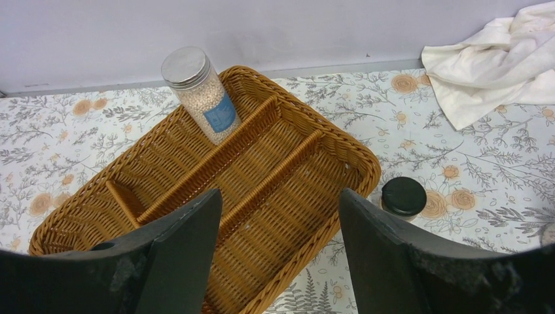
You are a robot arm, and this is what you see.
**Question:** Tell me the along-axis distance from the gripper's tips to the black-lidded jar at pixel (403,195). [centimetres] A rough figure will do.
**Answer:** 7 cm

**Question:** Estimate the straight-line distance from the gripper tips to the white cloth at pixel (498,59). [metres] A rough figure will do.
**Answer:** 0.43 m

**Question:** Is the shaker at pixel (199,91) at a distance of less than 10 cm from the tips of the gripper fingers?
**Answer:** no

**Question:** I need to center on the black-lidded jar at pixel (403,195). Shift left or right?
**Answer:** right

